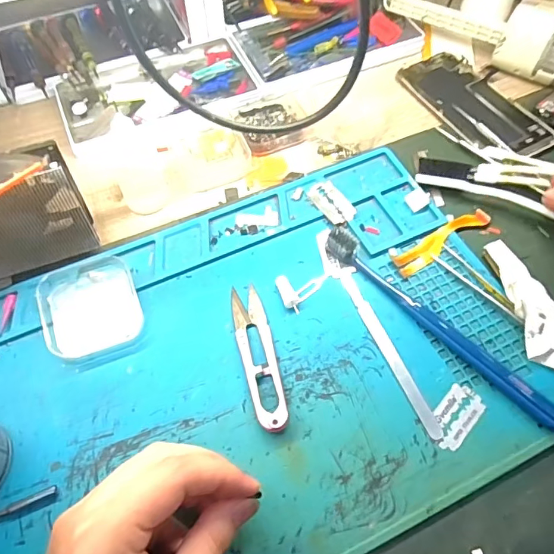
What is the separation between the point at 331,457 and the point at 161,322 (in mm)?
142

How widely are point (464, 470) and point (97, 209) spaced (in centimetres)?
31.8

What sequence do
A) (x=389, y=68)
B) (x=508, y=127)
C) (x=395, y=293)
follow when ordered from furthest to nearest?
1. (x=389, y=68)
2. (x=508, y=127)
3. (x=395, y=293)

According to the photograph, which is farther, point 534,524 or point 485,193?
point 485,193

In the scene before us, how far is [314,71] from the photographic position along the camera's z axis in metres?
0.450

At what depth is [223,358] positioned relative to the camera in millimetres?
298

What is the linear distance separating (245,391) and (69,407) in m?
0.111

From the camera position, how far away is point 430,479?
0.863 ft

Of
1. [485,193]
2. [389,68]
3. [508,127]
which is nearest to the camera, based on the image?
[485,193]

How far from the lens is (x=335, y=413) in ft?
0.928

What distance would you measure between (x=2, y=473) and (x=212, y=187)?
0.248 m

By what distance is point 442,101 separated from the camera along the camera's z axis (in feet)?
1.386

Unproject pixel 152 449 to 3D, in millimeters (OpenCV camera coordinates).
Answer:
(-63, 88, 227)

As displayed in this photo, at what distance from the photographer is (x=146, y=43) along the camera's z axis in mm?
441

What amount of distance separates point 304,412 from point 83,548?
0.470 feet

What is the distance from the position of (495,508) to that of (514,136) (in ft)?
0.990

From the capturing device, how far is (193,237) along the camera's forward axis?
0.342 metres

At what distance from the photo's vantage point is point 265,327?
0.307 metres

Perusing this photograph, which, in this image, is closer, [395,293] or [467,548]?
[467,548]

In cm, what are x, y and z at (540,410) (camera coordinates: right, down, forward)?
(15.7, 8.0, 27.8)

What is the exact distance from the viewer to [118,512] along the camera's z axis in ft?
0.607

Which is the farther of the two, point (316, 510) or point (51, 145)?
point (51, 145)

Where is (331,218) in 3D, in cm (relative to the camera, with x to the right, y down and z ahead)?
(4.1, -4.4, 35.1)
